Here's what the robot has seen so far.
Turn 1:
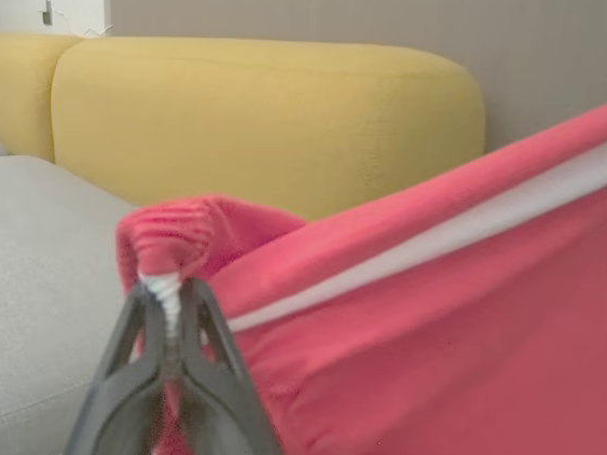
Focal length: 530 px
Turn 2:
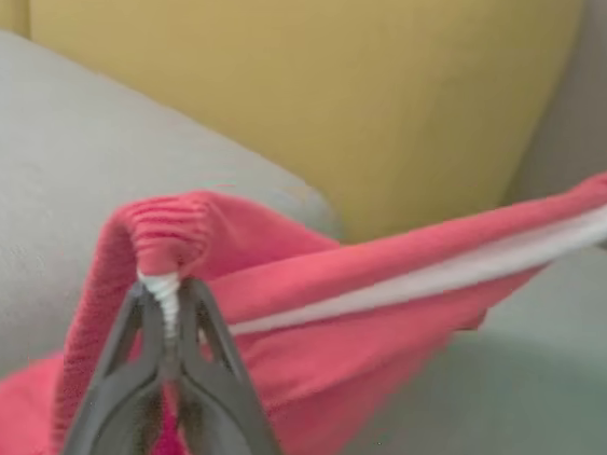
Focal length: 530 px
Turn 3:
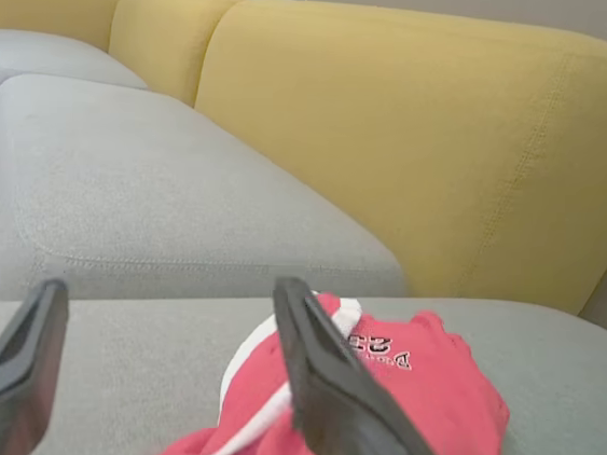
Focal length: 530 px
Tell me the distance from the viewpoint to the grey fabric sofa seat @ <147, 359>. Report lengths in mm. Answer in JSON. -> {"value_mm": 339}
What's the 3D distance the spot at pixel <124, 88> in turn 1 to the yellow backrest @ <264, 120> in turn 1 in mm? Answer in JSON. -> {"value_mm": 475}
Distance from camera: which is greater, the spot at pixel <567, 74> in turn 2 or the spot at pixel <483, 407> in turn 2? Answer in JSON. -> {"value": "spot at pixel <567, 74> in turn 2"}
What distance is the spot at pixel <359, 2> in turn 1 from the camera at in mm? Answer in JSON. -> {"value_mm": 1097}
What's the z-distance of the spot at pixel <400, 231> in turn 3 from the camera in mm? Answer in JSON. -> {"value_mm": 892}
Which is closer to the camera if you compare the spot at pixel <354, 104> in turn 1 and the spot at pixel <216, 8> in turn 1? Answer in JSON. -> {"value": "spot at pixel <354, 104> in turn 1"}
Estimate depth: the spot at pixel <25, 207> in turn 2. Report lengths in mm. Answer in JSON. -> {"value_mm": 446}
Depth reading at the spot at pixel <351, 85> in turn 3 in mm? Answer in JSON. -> {"value_mm": 1036}
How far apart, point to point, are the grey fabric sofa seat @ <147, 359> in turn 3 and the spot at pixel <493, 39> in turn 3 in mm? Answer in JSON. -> {"value_mm": 725}
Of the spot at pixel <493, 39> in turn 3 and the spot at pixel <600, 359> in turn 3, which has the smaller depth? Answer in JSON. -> {"value": "spot at pixel <600, 359> in turn 3"}
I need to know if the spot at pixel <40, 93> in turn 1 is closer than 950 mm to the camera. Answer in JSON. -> {"value": false}
